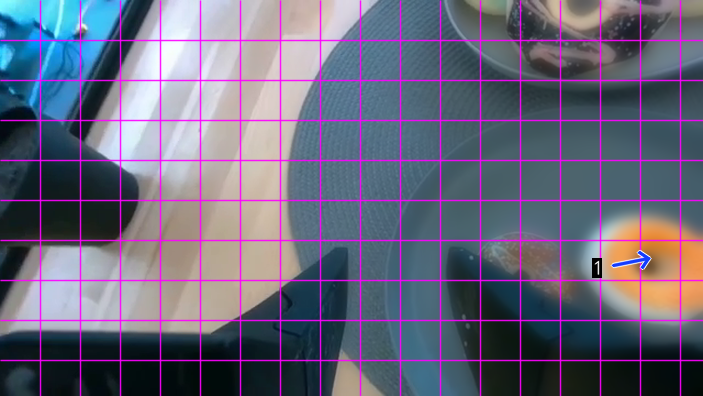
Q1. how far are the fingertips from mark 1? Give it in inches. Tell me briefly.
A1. Estimated at 5.7 inches.

